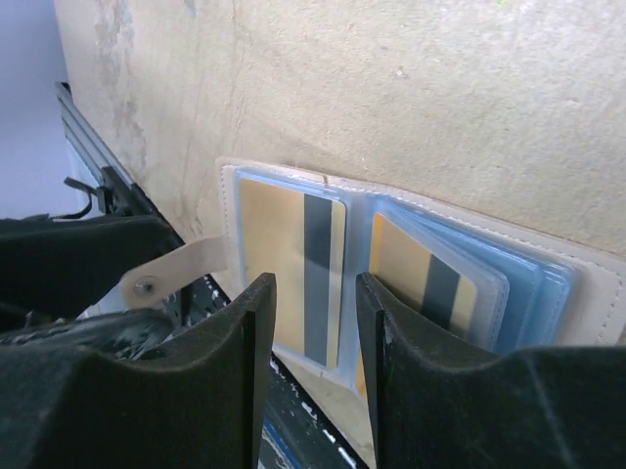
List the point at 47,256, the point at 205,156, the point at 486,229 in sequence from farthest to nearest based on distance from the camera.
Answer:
1. the point at 205,156
2. the point at 47,256
3. the point at 486,229

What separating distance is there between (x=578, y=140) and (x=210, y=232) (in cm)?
22.9

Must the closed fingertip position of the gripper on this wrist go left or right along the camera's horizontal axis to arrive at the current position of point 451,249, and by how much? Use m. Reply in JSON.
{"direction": "right", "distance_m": 0.042}

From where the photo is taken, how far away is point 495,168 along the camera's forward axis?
108 millimetres

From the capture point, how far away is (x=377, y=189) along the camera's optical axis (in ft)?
0.46

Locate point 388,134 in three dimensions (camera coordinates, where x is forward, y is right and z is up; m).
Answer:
(0.132, 0.024, 0.036)

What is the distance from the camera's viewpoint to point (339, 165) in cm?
15.5

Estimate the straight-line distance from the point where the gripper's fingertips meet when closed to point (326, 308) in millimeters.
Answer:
25

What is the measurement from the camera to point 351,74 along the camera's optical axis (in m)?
0.14

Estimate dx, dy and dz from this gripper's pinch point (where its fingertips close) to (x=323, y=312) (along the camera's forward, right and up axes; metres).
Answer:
(0.021, 0.003, -0.016)

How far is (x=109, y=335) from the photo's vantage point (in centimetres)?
12.9

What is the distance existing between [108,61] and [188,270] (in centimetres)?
25.9

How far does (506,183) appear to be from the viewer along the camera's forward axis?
0.11m

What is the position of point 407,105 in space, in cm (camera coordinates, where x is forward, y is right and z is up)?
(12.3, 2.8, 4.3)

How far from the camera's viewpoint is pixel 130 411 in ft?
0.14

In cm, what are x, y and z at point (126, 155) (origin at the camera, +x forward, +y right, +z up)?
(37.6, -19.0, 8.3)

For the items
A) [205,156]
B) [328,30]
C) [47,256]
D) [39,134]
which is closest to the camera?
[328,30]

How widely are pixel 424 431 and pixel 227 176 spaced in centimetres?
14.2

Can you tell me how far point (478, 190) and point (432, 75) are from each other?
37mm

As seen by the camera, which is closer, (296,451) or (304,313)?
(304,313)

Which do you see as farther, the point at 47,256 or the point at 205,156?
the point at 205,156

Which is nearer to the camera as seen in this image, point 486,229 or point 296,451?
point 486,229

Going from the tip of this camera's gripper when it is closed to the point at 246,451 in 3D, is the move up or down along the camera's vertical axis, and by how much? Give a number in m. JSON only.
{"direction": "down", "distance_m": 0.035}

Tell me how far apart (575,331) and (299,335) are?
0.12 meters

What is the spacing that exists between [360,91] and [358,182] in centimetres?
3.3

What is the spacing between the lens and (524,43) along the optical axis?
9.3 centimetres

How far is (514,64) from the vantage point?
9.6cm
